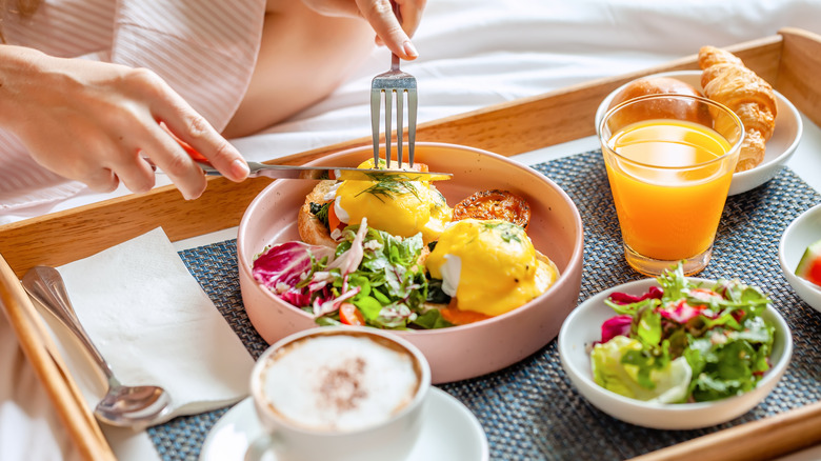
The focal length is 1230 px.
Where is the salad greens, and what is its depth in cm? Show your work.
Location: (353, 278)
Edge pixels: (254, 265), (426, 288)
Size in the image = √((426 - 254)² + (288 - 265)²) = 174 px
Physical size ≈ 9.6 cm
Depth = focal length × physical size / size in the image = 1230 × 9.6 / 174 = 67.9 cm
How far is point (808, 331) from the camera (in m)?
0.67
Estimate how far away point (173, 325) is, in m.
0.70
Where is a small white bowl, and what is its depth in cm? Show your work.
Location: (657, 413)
Edge pixels: (560, 349), (768, 392)
Size in the image = √((768 - 560)² + (392 - 349)²) = 212 px
Physical size ≈ 10.5 cm
Depth = focal length × physical size / size in the image = 1230 × 10.5 / 212 = 60.9 cm
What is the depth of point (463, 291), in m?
0.65
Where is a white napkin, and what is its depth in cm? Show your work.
Location: (154, 327)
Edge pixels: (74, 262), (240, 399)
Size in the image = √((240 - 74)² + (399 - 262)²) = 215 px
Physical size ≈ 12.3 cm
Depth = focal length × physical size / size in the image = 1230 × 12.3 / 215 = 70.4 cm
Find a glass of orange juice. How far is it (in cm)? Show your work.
Location: (669, 176)
Edge pixels: (663, 271), (674, 94)
Size in the image = √((674 - 663)² + (271 - 94)²) = 177 px
Physical size ≈ 10.2 cm
Depth = focal length × physical size / size in the image = 1230 × 10.2 / 177 = 70.9 cm
